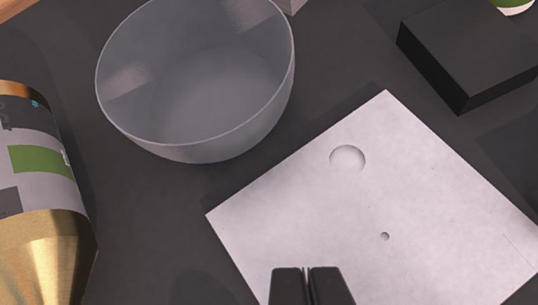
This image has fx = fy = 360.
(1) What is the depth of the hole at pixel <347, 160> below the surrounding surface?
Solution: 0.4 centimetres
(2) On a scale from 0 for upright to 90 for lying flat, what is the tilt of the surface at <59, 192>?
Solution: 20°
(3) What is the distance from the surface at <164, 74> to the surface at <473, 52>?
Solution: 23.1 centimetres
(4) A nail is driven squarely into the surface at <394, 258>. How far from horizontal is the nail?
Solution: 90°
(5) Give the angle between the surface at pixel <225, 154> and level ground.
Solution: 77°
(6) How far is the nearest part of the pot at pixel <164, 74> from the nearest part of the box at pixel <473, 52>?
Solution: 8.5 centimetres
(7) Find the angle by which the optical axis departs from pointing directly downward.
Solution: 27°
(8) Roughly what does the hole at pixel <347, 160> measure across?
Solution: 2.4 centimetres
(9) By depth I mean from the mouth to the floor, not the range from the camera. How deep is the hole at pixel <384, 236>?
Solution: 0.3 centimetres
